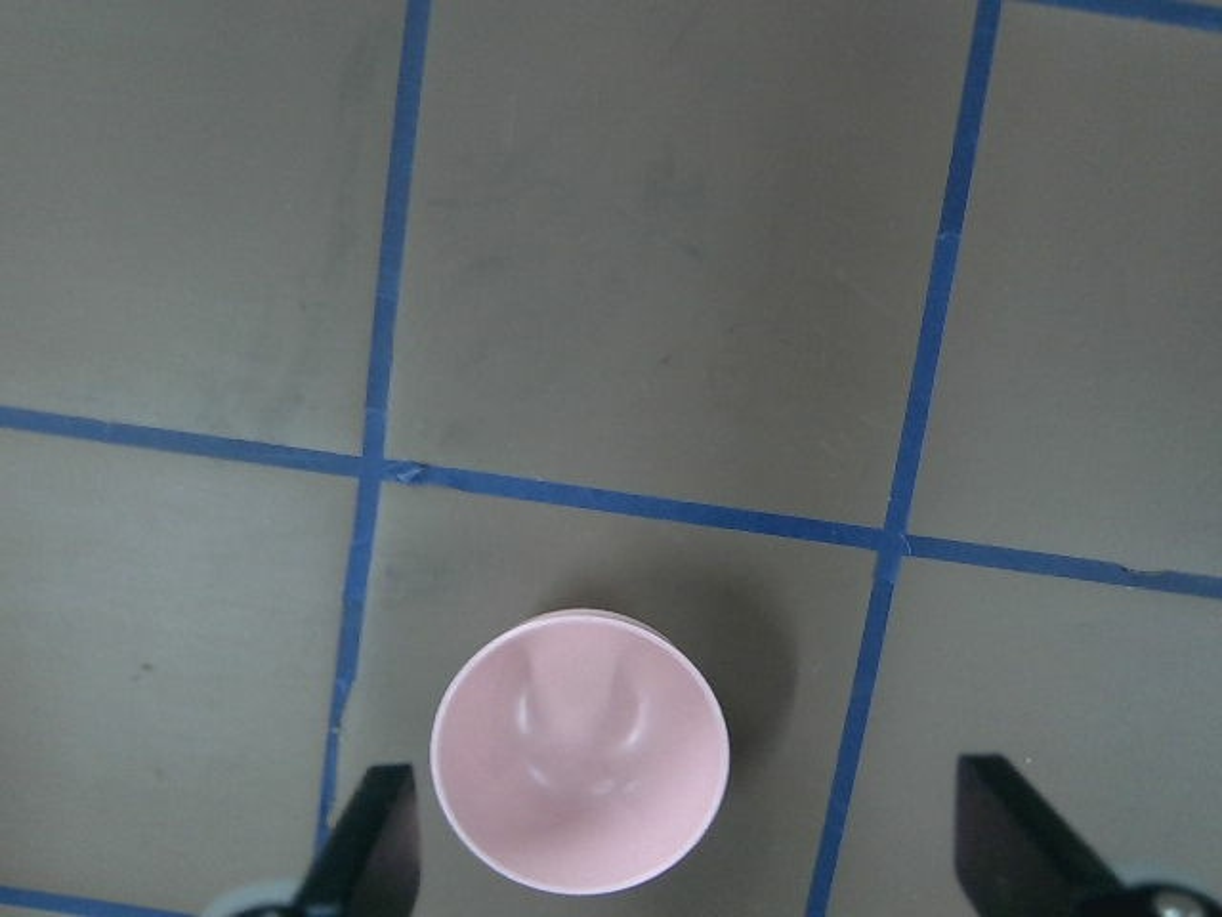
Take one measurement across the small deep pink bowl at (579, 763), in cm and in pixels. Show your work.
Actual size: about 11.9 cm
Edges: (464, 841), (694, 668)
Size in pixels = sqrt((694 - 464)^2 + (841 - 668)^2) = 288 px
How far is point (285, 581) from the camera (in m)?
0.404
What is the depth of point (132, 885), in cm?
42.7
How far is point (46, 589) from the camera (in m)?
0.406
